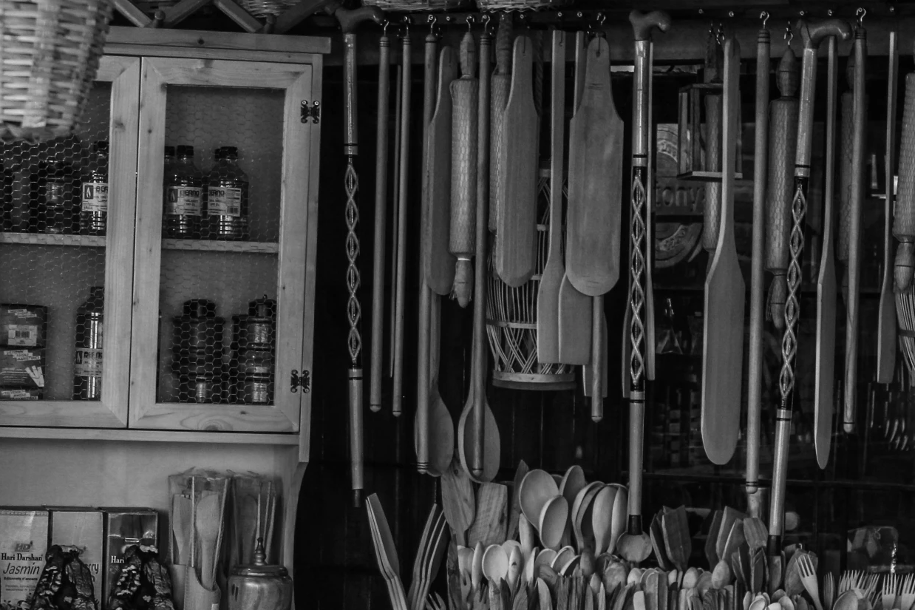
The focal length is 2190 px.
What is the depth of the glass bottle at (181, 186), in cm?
521.1
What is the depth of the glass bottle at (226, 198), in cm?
523.8
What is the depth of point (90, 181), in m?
5.156
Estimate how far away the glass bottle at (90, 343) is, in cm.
519.1
